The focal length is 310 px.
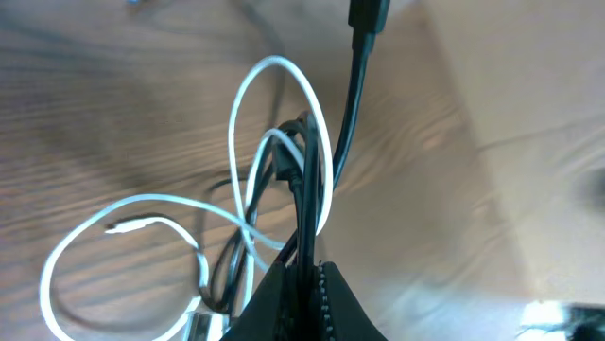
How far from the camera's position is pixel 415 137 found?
0.572 metres

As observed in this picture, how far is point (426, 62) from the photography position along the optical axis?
684 millimetres

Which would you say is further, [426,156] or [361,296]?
[426,156]

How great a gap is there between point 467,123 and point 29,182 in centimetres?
81.0

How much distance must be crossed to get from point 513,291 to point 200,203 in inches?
29.06

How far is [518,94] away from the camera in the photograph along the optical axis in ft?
2.201

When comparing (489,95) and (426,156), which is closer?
(426,156)

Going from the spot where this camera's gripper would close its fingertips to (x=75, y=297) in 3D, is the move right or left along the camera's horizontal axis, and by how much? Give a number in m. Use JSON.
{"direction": "left", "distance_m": 0.161}

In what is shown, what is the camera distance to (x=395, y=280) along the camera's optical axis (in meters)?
0.437

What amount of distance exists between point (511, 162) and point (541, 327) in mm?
411

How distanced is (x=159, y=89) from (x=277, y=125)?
0.439 ft

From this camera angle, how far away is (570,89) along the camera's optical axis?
609 mm

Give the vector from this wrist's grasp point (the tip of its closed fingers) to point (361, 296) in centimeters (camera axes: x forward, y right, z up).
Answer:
(29.3, 7.3, -12.5)

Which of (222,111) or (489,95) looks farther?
(489,95)

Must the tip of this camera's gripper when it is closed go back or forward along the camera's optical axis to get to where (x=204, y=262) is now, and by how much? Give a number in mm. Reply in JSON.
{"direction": "forward", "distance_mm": 180}

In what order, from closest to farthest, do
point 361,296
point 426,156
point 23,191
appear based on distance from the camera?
point 23,191, point 361,296, point 426,156

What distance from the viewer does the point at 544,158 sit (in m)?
0.671

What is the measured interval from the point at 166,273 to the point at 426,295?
1.292 feet

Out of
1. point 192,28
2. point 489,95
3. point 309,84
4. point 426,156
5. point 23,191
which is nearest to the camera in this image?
point 23,191

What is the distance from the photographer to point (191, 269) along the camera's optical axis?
0.267m

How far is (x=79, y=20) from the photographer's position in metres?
0.258

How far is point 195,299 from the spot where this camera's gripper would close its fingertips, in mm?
207

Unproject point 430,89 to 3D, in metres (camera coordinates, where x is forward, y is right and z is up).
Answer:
(0.664, 0.273, 0.176)

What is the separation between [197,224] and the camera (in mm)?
280

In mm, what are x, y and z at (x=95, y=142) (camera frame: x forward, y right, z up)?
(244, -168, 23)

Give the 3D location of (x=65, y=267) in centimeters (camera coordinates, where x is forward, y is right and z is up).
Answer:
(21.4, -16.9, -6.8)

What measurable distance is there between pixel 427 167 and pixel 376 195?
0.578 ft
